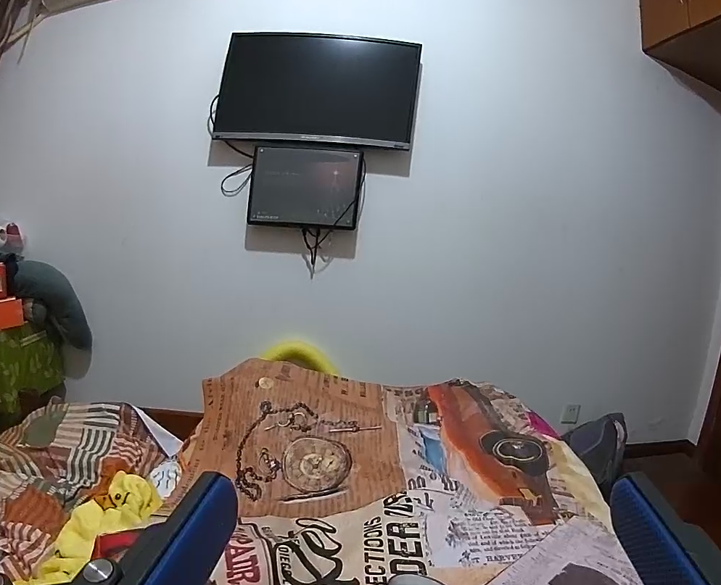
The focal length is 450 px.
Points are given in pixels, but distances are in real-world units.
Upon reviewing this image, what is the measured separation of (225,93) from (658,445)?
8.554 ft

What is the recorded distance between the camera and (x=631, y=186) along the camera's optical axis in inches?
66.51

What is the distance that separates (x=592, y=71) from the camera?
1.618 meters

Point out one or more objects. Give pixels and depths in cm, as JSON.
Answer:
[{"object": "newspaper-print coverlet", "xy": [495, 557], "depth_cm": 44.2}]

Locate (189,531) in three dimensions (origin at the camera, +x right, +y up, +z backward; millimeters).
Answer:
(-40, -50, -83)

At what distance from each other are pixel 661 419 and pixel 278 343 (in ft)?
6.324

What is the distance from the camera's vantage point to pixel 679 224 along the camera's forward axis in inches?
67.76

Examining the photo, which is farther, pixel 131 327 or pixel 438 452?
pixel 131 327

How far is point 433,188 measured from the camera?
1.652m

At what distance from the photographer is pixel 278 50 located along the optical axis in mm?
1490

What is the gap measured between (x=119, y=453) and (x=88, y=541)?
500mm

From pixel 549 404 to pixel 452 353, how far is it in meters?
0.530

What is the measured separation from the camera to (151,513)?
611 mm

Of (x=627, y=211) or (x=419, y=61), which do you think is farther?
(x=627, y=211)

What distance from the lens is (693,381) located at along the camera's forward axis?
1.835 metres

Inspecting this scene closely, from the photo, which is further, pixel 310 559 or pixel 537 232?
pixel 537 232

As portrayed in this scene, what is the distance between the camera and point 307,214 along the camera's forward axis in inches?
61.63

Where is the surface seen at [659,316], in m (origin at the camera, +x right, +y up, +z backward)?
(1.406, -0.077, -1.772)
